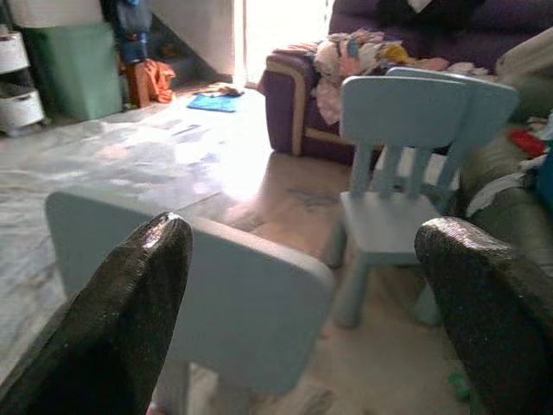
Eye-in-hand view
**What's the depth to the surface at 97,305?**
The camera is 6.2 centimetres from the surface at 97,305.

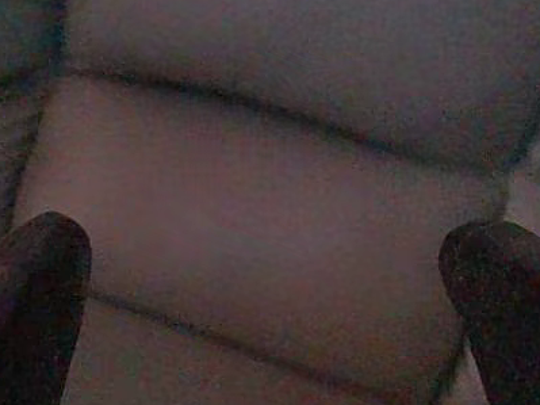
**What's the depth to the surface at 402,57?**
The camera is 55.9 centimetres from the surface at 402,57.

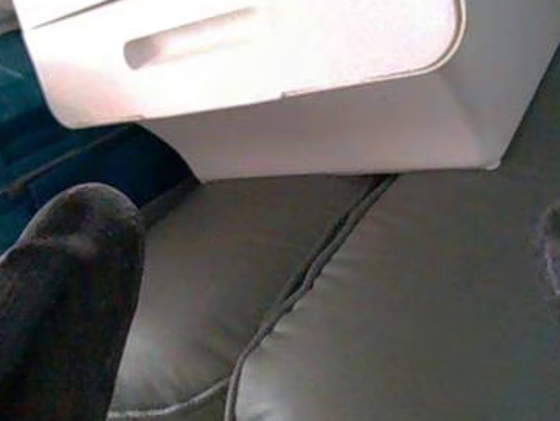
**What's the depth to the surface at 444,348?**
The camera is 31.4 centimetres from the surface at 444,348.

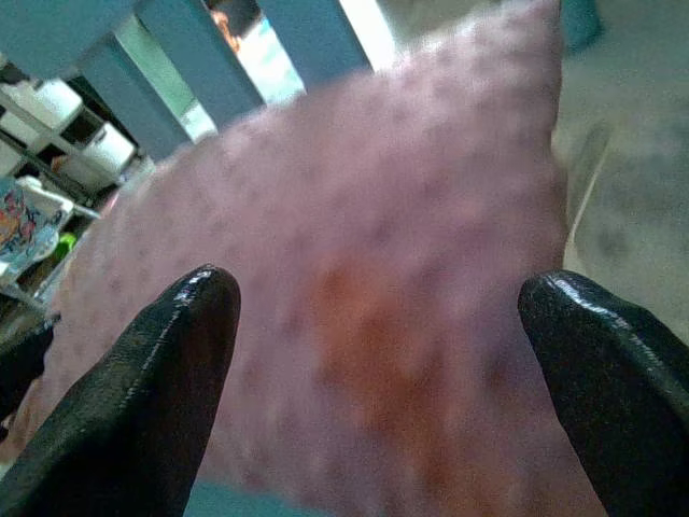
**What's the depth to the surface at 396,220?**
The camera is 13.8 centimetres from the surface at 396,220.

